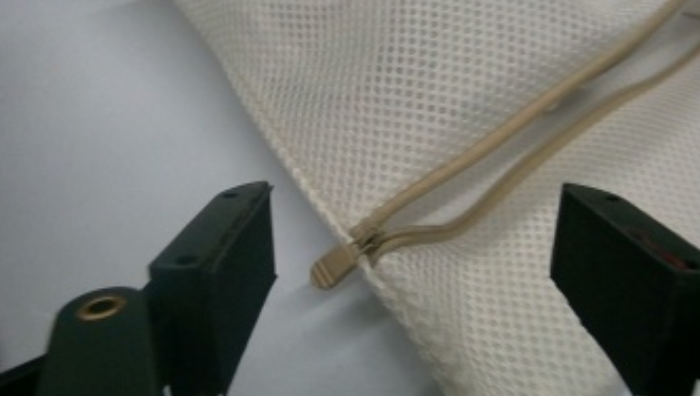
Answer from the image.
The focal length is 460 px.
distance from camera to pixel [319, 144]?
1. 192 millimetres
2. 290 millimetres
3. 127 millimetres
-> 1
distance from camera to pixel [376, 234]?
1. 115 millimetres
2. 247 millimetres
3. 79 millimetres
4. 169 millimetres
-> 4
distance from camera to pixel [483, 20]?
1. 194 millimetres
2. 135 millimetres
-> 1
